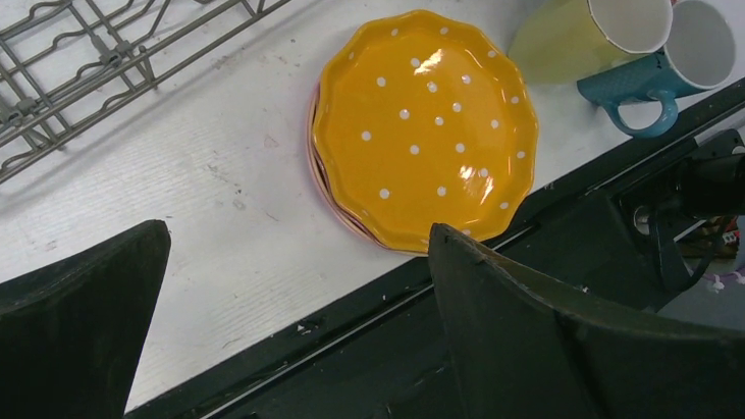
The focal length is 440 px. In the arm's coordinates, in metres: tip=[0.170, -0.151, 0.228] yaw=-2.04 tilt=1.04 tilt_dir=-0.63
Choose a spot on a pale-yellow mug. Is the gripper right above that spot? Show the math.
Pale-yellow mug: pixel (601, 25)
Where the gripper would land: (237, 236)
Offset right in the picture ~ 0.279 m
Offset up in the picture ~ 0.172 m
Picture right, in the arm's axes = (cos(yaw), sin(yaw)) = (cos(-2.04), sin(-2.04)) = (-0.452, -0.892)
Picture up, in the arm's axes = (-sin(yaw), cos(yaw)) = (0.892, -0.452)
Move = offset right * picture right + offset up * picture up = 0.279 * (-0.452, -0.892) + 0.172 * (0.892, -0.452) = (0.027, -0.327) m
New position = tip + move = (0.170, -0.151) + (0.027, -0.327) = (0.197, -0.478) m
Length of the move = sqrt(0.027**2 + (-0.327)**2) = 0.328 m
Lined up (within 0.02 m)? 0.328 >= 0.02, so no
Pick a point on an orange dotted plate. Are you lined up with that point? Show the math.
Orange dotted plate: pixel (424, 127)
Where the gripper would land: (237, 236)
Offset right in the picture ~ 0.144 m
Offset up in the picture ~ 0.089 m
Picture right, in the arm's axes = (cos(yaw), sin(yaw)) = (cos(-2.04), sin(-2.04)) = (-0.452, -0.892)
Picture up, in the arm's axes = (-sin(yaw), cos(yaw)) = (0.892, -0.452)
Move = offset right * picture right + offset up * picture up = 0.144 * (-0.452, -0.892) + 0.089 * (0.892, -0.452) = (0.014, -0.169) m
New position = tip + move = (0.170, -0.151) + (0.014, -0.169) = (0.184, -0.320) m
Length of the move = sqrt(0.014**2 + (-0.169)**2) = 0.170 m
Lined up (within 0.02 m)? 0.170 >= 0.02, so no
